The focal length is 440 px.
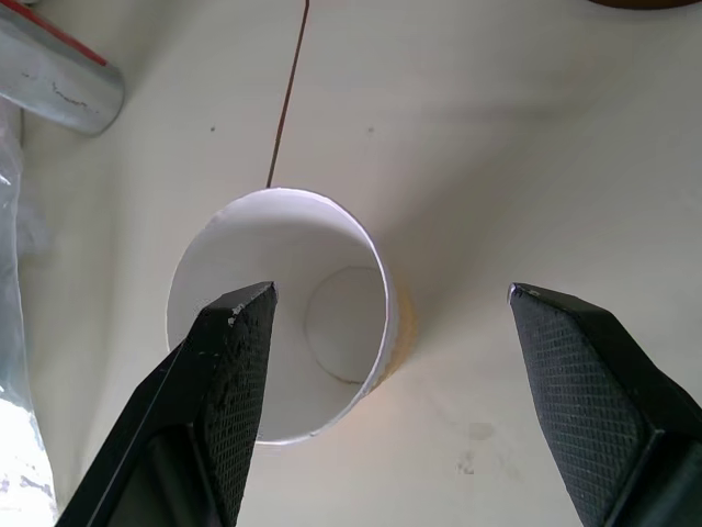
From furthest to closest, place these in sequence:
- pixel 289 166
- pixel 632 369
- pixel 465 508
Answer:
pixel 289 166, pixel 465 508, pixel 632 369

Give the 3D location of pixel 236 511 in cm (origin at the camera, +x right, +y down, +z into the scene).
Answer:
(-1.9, 4.2, 7.3)

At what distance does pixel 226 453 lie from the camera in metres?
0.068

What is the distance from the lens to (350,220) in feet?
0.390

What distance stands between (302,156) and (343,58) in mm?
53

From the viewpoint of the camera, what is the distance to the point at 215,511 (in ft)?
0.215

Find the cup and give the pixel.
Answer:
[279,331]

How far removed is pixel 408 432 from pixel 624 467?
0.413 feet

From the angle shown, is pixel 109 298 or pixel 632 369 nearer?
pixel 632 369

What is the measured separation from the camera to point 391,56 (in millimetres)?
207

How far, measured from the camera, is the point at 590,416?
0.069 m

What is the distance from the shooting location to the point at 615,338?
0.229 ft

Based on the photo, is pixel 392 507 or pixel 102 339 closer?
pixel 392 507

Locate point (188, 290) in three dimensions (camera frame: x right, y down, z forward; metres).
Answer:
(-0.051, 0.008, 0.136)

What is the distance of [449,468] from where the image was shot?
0.568 feet

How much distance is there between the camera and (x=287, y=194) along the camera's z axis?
0.118m

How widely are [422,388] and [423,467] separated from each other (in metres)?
0.032

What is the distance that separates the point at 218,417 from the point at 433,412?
0.428 feet
